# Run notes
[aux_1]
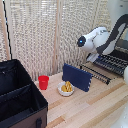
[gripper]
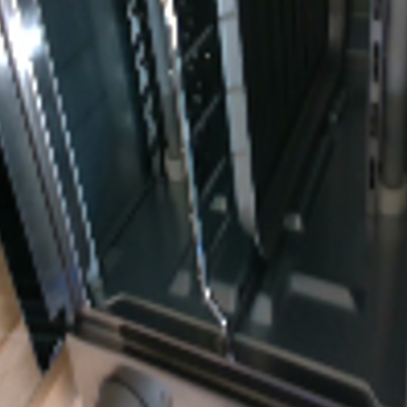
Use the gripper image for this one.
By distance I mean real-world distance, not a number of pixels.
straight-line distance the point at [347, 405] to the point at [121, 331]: 117mm
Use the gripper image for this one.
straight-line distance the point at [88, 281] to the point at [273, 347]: 107mm
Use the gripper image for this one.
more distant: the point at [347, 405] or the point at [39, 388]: the point at [39, 388]
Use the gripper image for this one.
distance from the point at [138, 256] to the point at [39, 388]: 78mm
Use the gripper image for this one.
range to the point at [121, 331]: 270mm
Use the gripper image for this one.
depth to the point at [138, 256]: 295mm
